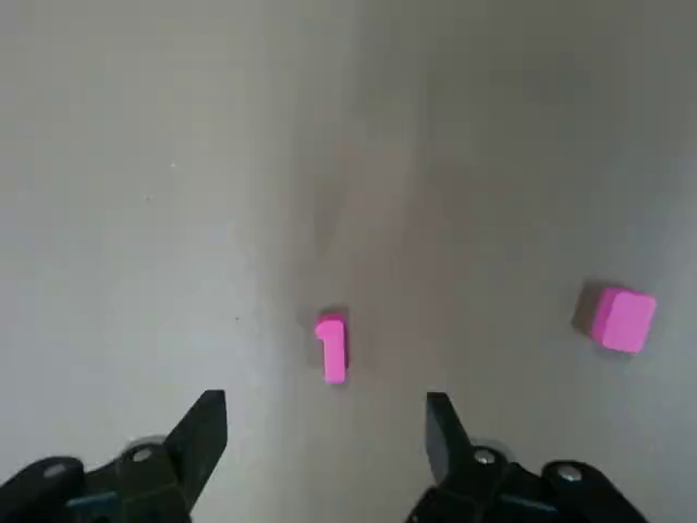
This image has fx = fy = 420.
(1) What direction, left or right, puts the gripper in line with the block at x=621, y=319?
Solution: Right
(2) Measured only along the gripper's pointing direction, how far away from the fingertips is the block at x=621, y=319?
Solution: 7.9 cm
